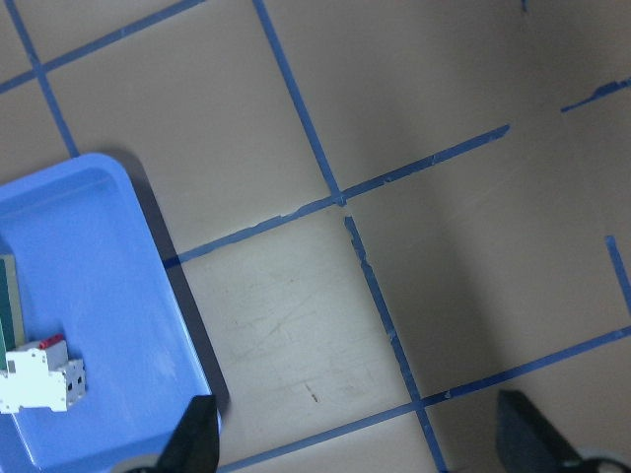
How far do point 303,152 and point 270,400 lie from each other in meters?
0.27

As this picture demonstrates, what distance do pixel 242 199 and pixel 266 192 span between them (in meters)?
0.03

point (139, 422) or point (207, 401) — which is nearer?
point (207, 401)

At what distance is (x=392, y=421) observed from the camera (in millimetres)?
490

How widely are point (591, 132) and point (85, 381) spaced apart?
58.9 centimetres

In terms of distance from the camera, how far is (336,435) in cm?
49.5

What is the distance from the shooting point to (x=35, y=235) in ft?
1.60

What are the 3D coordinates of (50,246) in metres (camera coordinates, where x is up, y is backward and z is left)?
(-0.009, -0.487, 0.285)

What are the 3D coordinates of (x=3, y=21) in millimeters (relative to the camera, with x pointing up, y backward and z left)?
(224, -467, 324)

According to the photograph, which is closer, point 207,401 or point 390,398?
point 207,401

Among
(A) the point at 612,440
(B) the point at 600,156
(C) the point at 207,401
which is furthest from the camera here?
(A) the point at 612,440

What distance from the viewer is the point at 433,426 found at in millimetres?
489

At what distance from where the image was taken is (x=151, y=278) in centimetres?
48.4

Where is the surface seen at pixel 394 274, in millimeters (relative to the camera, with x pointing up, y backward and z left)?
(-37, -474, -80)

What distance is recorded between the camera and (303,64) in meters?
0.46

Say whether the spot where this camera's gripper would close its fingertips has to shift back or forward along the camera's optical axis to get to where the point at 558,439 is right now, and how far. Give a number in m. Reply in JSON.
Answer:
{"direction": "back", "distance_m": 0.046}

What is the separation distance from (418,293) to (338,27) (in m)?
0.28

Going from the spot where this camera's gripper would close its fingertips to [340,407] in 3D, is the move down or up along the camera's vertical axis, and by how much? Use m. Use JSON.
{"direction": "down", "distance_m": 0.124}

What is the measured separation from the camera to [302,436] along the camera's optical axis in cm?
49.7

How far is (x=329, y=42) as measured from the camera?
45.4cm

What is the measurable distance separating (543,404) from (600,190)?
229mm

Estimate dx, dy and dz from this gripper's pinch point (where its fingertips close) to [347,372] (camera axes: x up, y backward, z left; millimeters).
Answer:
(-86, -327, -19)

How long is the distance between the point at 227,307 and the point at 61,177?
8.28 inches

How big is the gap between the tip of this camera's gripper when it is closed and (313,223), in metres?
0.32

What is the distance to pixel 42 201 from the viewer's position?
1.577 ft

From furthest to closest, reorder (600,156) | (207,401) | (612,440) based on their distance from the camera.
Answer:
(612,440) → (600,156) → (207,401)
